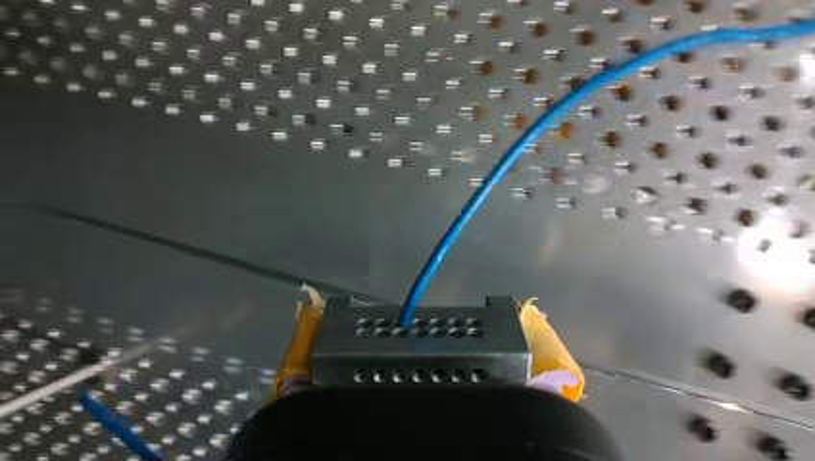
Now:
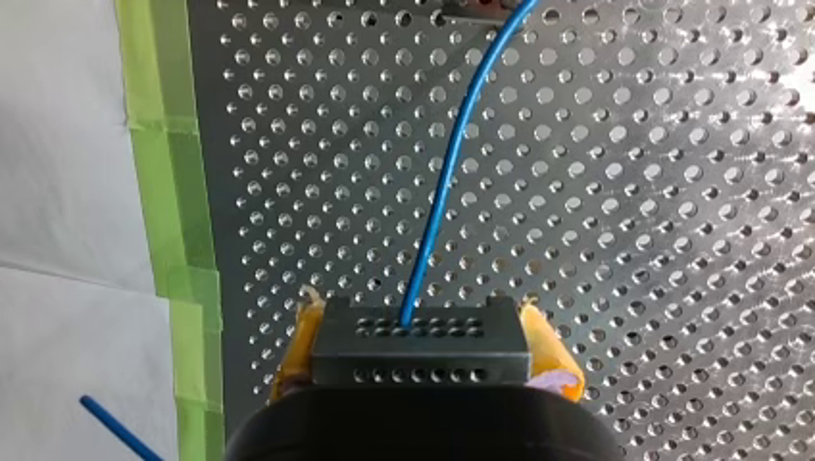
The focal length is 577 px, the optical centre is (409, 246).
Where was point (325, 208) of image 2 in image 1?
out of view
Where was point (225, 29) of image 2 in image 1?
out of view
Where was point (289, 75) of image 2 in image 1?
out of view
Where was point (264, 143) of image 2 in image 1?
out of view
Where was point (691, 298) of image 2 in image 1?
out of view
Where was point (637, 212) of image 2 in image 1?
out of view
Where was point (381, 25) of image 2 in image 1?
out of view
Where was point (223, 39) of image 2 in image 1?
out of view
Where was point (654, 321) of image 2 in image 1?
out of view
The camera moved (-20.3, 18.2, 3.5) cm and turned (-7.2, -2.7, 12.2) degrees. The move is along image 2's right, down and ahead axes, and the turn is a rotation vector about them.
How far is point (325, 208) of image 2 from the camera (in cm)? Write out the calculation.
In image 1: out of view, so can't triangulate
Estimated depth: about 37.0 cm
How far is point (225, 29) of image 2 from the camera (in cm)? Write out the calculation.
In image 1: out of view, so can't triangulate
Estimated depth: about 34.7 cm
